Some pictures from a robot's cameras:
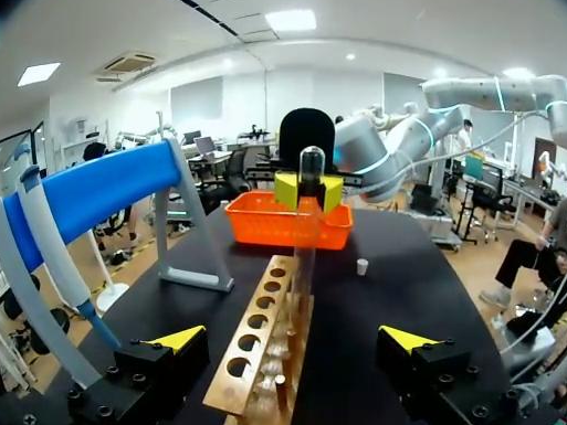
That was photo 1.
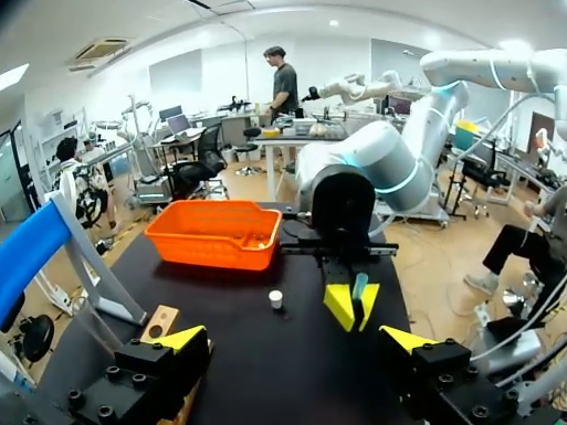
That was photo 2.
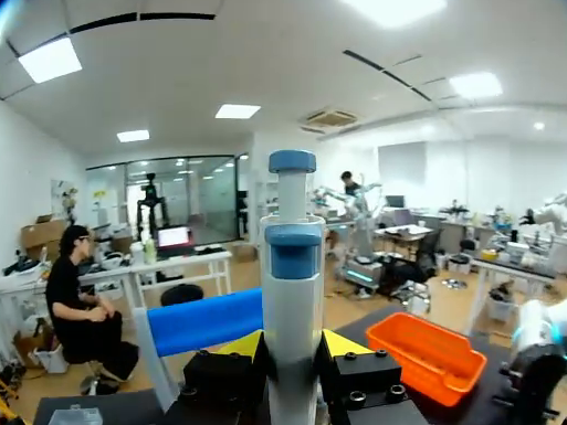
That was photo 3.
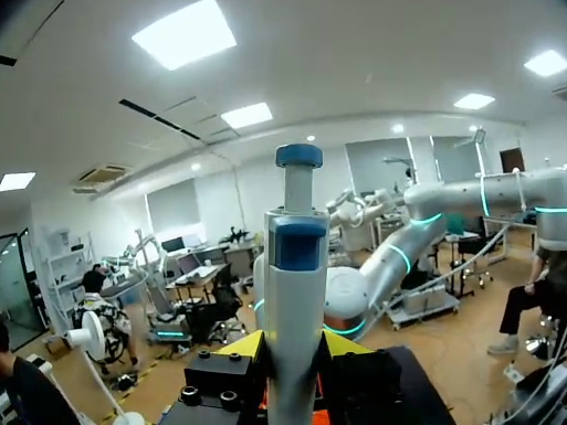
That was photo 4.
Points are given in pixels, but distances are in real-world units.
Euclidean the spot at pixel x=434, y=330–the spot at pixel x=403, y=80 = 282 centimetres.
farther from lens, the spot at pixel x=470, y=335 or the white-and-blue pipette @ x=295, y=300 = The spot at pixel x=470, y=335.
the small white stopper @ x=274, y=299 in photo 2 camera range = 37 centimetres.
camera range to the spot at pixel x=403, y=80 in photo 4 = 230 centimetres.
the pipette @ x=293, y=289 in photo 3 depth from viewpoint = 7 centimetres.
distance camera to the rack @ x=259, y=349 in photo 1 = 19 centimetres.
